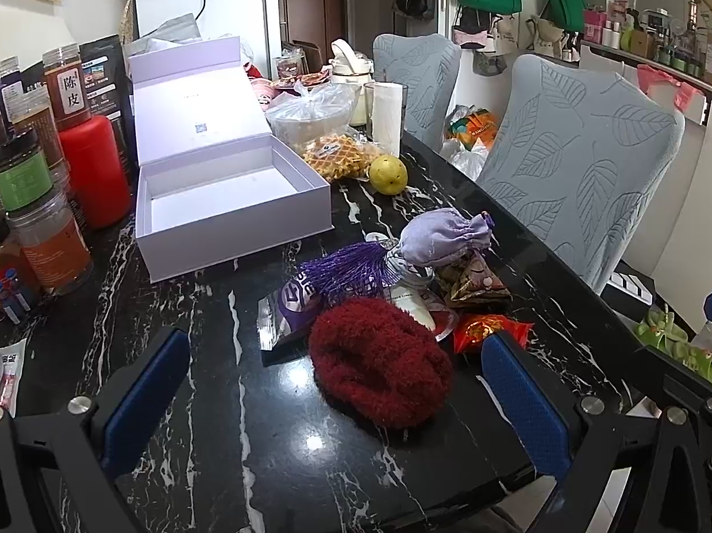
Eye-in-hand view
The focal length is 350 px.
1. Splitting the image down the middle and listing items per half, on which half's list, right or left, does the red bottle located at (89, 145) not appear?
Right.
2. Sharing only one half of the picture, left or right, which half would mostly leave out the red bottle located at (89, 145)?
Right.
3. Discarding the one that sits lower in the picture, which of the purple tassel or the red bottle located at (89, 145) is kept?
The red bottle.
